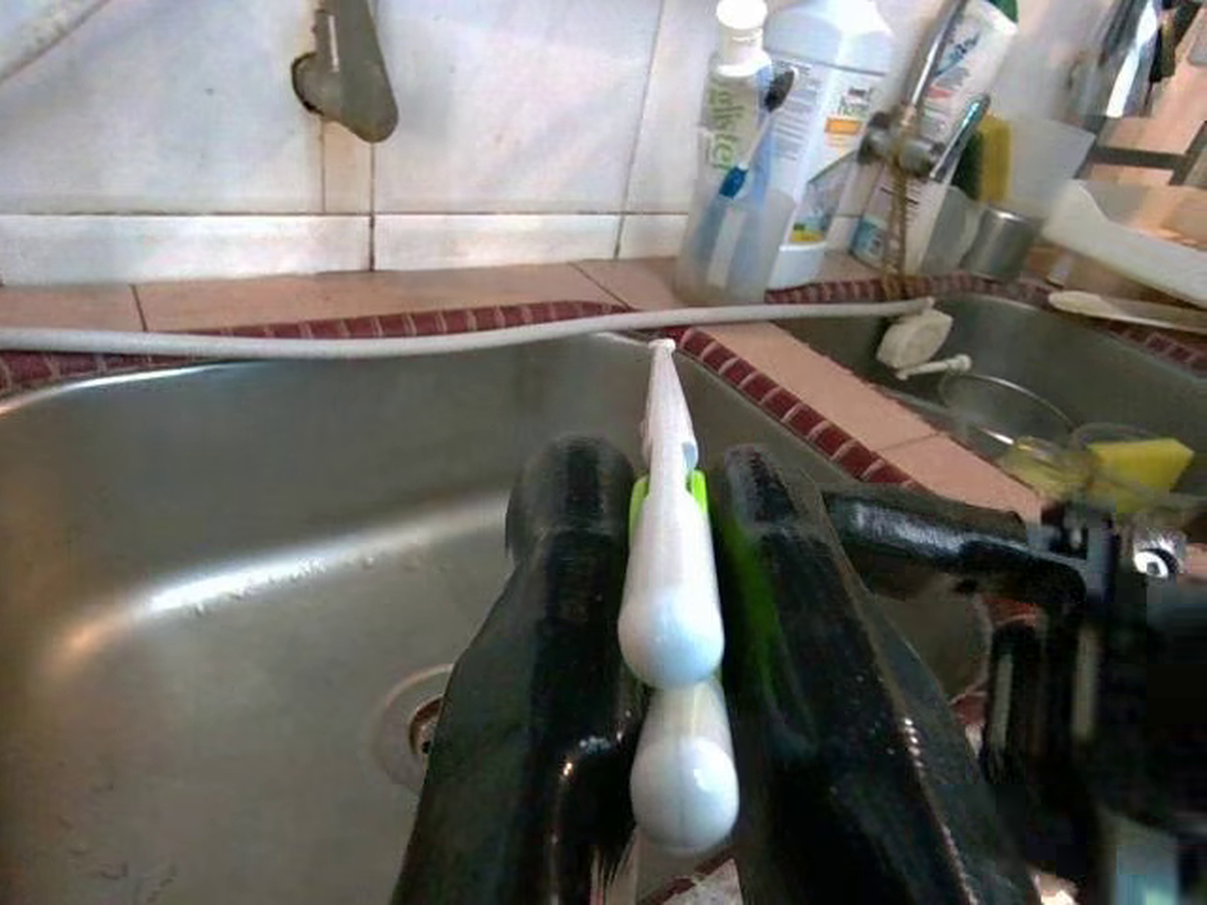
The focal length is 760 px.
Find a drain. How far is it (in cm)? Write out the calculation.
Pixel: (408, 717)
Edges: (392, 779), (419, 673)
Size in pixels = √((419 - 392)² + (779 - 673)²) = 109 px
Real size ≈ 6.2 cm
Depth = focal length · real size / size in pixels = 760 · 6.2 / 109 = 43.2 cm
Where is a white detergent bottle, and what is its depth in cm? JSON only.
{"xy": [836, 42], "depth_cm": 51.0}
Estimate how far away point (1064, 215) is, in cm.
75.9
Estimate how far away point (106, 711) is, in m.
0.369
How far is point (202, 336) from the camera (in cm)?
38.9
